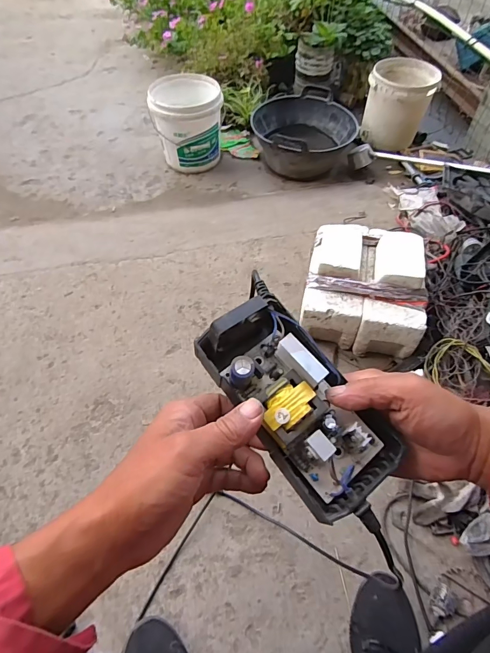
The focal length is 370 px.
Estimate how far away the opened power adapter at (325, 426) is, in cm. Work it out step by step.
Edges: (229, 311), (367, 498)
Real size ≈ 18.1 cm
Size in pixels = √((367 − 229)² + (498 − 311)²) = 232 px
Depth = focal length × real size ÷ size in pixels = 370 × 18.1 ÷ 232 = 28.9 cm
